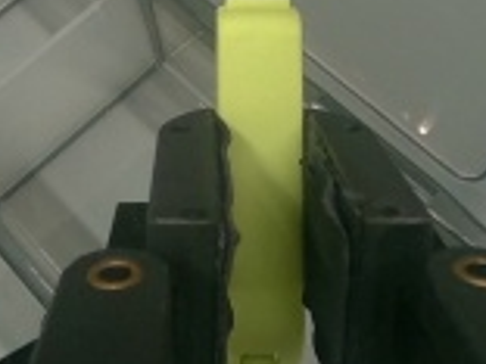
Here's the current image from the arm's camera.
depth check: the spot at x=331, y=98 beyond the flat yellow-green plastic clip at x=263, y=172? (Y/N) Y
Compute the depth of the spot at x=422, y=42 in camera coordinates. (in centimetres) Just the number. 18.7
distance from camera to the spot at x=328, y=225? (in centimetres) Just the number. 8.1
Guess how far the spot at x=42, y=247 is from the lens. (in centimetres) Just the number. 17.4
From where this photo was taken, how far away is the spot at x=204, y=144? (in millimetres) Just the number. 87
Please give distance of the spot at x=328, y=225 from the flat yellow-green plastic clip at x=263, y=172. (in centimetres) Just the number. 1.3
